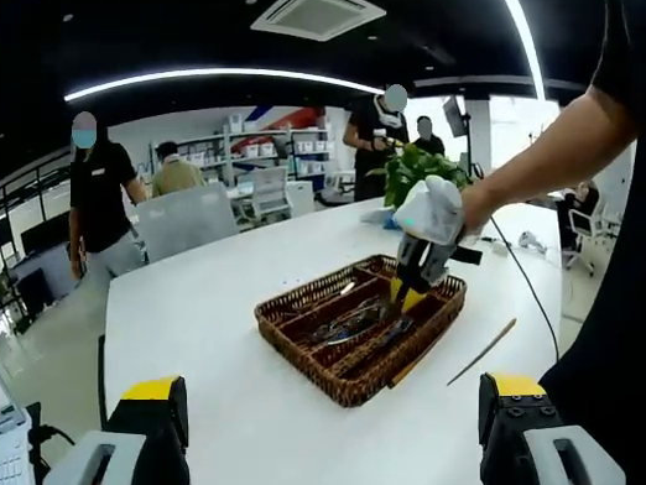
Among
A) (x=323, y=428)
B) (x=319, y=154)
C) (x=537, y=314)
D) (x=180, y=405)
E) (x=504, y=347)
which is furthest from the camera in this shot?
(x=319, y=154)

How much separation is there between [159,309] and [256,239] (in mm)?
551

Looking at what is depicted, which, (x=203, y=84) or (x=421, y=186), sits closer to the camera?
(x=421, y=186)

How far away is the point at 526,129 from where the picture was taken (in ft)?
11.62

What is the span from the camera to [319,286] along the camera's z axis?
1.808 ft

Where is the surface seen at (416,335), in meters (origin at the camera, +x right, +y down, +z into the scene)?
(0.139, 0.136, 0.352)

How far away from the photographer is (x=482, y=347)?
0.36 m

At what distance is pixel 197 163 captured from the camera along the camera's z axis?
15.467ft

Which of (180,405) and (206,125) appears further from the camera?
(206,125)

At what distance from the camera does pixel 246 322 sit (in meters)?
0.50

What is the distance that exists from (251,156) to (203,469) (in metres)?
5.60

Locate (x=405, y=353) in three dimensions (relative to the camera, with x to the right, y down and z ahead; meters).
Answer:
(0.119, 0.157, 0.339)

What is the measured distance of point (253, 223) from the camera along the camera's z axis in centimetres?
305.0

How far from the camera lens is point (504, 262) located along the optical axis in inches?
25.46

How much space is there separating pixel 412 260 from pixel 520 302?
346 millimetres

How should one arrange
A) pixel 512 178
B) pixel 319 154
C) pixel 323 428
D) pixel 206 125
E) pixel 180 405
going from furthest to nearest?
1. pixel 319 154
2. pixel 206 125
3. pixel 512 178
4. pixel 323 428
5. pixel 180 405

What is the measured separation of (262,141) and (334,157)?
1.71m

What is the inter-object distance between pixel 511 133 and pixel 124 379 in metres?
5.89

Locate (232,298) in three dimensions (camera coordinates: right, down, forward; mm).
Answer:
(-221, 133, 598)

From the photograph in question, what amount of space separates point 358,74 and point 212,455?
17.815 ft

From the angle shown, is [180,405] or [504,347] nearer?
[180,405]

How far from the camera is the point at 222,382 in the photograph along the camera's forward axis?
1.117 feet

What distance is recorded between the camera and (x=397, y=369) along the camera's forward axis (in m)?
0.33
